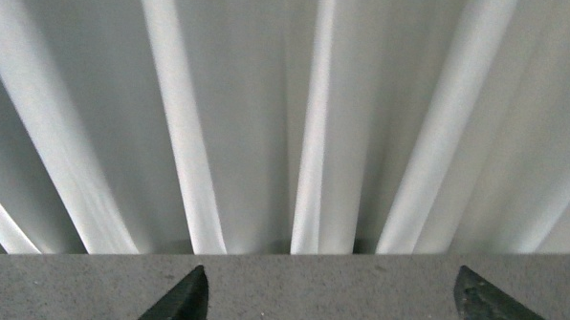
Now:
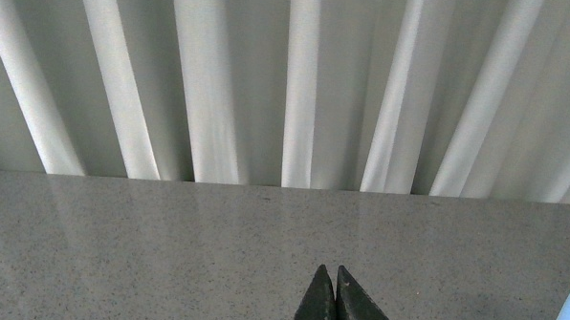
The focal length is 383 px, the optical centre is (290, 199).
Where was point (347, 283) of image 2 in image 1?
on the gripper
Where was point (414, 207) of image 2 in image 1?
[354, 277]
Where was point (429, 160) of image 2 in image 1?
[372, 212]
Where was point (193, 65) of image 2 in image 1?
[31, 130]
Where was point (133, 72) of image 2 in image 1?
out of view
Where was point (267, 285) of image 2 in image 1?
out of view
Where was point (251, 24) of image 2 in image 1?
[101, 68]
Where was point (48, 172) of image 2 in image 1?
out of view
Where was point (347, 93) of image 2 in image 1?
[253, 147]
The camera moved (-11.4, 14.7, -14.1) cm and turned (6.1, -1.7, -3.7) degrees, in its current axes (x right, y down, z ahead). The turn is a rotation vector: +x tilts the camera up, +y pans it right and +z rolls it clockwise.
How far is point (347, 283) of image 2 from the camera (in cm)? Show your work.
Match in image 1: it moves with the camera, so can't triangulate
Estimated depth ≈ 9.1 cm
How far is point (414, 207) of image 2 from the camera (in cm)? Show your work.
Match in image 1: (354, 277)
Lens distortion: small
Without the rotation = (354, 277) rotated by (-6.1, 1.7, 3.7) degrees = (361, 326)
Shift in y = 326 - 207 = 119 px
Pixels from centre = 326 - 199 = 127 px
Depth = (focal length · move down - pixels from centre · move ahead) / shift = (383 · 14.7 - 127 · (-14.1)) / 119 = (5630.1 - (-1790.7)) / 119 = 7420.8 / 119 = 62.4 cm
